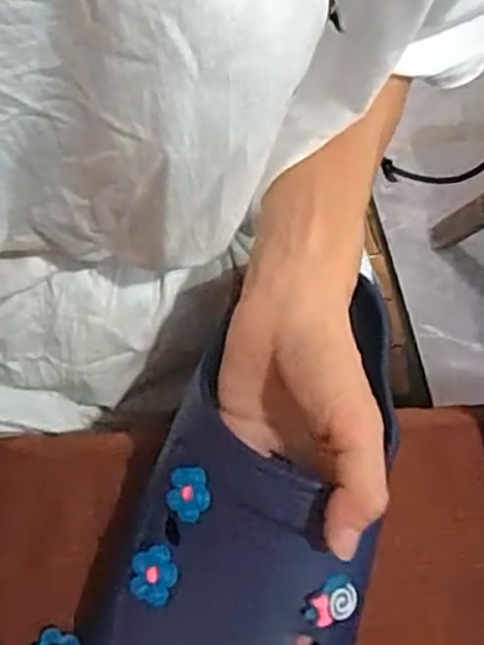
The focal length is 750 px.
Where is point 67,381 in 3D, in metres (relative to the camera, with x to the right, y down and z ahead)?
(-0.113, 0.037, 0.478)

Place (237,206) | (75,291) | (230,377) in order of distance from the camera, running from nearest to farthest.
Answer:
1. (237,206)
2. (230,377)
3. (75,291)

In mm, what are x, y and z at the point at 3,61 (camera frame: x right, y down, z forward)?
(-78, -85, 229)

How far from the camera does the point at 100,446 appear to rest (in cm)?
44.3

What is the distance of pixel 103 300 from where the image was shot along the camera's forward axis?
0.442m

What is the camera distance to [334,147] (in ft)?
1.191

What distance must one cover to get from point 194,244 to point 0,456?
7.55 inches

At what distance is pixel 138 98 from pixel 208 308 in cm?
24.1

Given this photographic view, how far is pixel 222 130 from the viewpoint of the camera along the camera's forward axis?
27.7cm

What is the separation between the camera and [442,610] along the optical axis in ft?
1.501

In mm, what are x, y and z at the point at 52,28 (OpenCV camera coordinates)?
(-61, -94, 226)

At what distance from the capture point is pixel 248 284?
36.4cm

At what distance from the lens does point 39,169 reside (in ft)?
1.030

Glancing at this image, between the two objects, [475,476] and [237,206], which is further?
[475,476]

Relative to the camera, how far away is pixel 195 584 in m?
0.351

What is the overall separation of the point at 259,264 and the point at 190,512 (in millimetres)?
119

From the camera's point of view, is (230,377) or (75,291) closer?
(230,377)

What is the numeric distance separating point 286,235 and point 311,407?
8.6cm

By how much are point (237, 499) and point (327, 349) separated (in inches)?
3.25

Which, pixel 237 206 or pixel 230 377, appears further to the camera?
pixel 230 377

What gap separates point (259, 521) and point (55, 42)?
224mm

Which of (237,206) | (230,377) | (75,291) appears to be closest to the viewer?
(237,206)

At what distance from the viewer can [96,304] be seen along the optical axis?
44.2 cm
